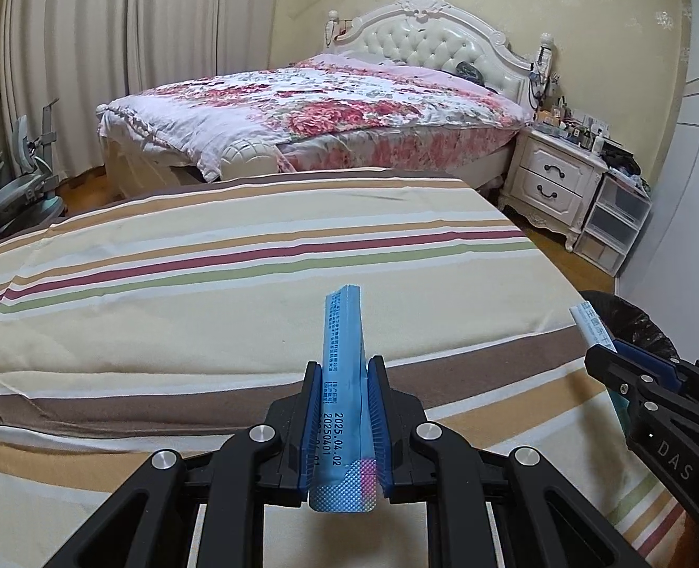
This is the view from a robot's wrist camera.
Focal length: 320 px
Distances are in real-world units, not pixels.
Q1. I'd like to know the distance between the point at (395, 79) and the point at (293, 347).
A1. 184.0 centimeters

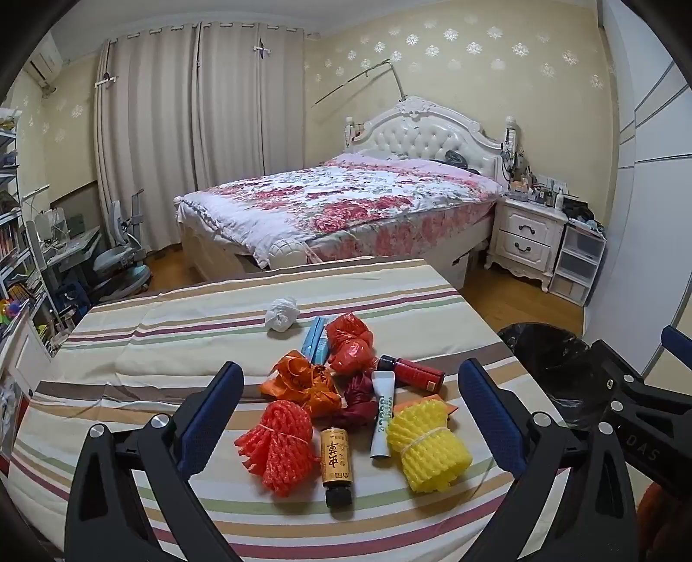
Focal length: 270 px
Q2. I'd like to know the distance between the point at (260, 106) and the point at (288, 260).
A2. 278.9 centimeters

